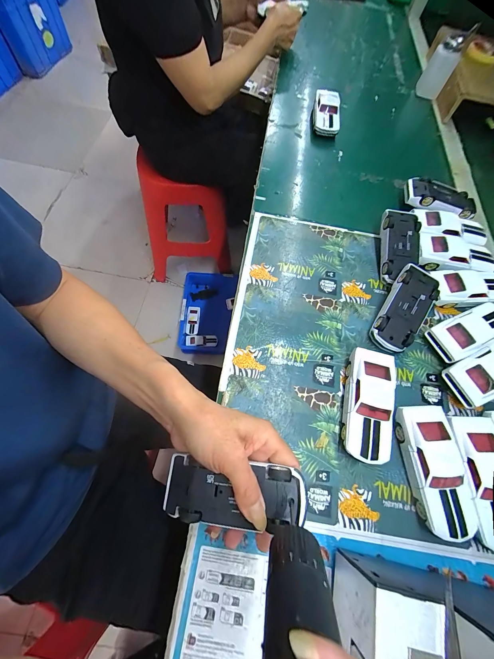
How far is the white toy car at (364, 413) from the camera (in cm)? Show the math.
Edge pixels: (372, 350), (364, 463)
True size ≈ 13.6 cm
Size in pixels = √((372 - 364)² + (463 - 350)²) = 113 px
Focal length ≈ 260 px
Distance = focal length × true size / size in pixels = 260 × 13.6 / 113 = 31.3 cm
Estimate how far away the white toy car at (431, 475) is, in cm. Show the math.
Edge pixels: (418, 406), (455, 543)
True size ≈ 15.7 cm
Size in pixels = √((455 - 418)² + (543 - 406)²) = 142 px
Distance = focal length × true size / size in pixels = 260 × 15.7 / 142 = 28.7 cm
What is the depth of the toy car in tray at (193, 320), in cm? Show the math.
Edge pixels: (195, 306), (191, 335)
True size ≈ 12.9 cm
Size in pixels = √((195 - 191)² + (335 - 306)²) = 29 px
Distance = focal length × true size / size in pixels = 260 × 12.9 / 29 = 115.7 cm
